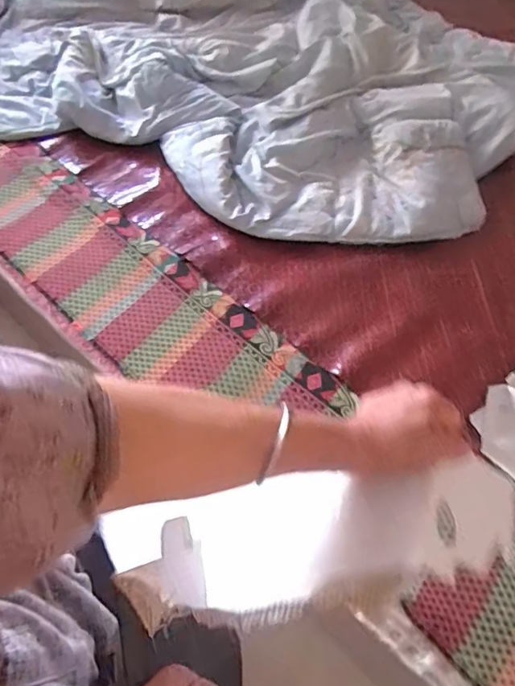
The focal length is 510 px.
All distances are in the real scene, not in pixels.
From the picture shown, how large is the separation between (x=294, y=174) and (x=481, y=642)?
805 millimetres

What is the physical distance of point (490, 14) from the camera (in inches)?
56.51

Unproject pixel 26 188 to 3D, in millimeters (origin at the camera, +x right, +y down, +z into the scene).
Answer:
(-456, -307, 1006)

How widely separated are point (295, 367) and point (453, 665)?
0.439 metres

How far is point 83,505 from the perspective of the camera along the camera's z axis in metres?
0.258

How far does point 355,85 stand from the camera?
1060 millimetres

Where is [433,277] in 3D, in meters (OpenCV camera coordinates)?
(0.315, -0.117, 0.901)

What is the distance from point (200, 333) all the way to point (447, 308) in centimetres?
42.6

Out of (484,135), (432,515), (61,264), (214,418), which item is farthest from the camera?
(484,135)

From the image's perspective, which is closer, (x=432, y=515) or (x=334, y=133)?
(x=432, y=515)

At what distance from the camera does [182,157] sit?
100.2 centimetres

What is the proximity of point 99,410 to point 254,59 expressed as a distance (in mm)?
1103

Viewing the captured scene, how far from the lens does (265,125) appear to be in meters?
1.030

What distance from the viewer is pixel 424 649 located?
629mm

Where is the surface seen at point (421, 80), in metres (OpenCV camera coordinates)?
(0.355, -0.569, 1.076)

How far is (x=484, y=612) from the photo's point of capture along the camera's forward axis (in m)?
0.645

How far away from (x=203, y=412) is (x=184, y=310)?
55.9 centimetres

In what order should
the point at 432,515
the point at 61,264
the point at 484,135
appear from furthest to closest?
1. the point at 484,135
2. the point at 61,264
3. the point at 432,515

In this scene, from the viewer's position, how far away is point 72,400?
0.851ft

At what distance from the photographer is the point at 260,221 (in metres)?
0.937

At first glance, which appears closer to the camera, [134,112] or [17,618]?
[17,618]

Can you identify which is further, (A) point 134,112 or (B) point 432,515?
(A) point 134,112

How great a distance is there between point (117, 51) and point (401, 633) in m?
1.262
